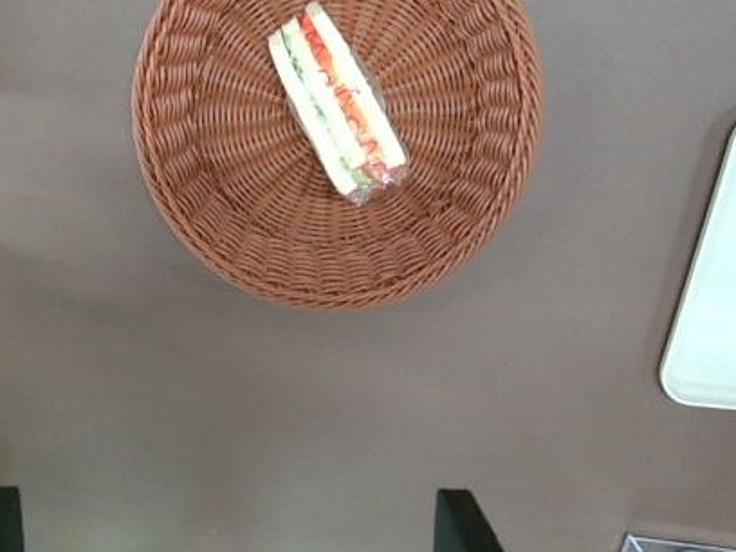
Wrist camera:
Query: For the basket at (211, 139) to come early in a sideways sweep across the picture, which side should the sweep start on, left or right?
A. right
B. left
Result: B
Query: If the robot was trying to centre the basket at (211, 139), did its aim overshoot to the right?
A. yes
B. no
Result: A
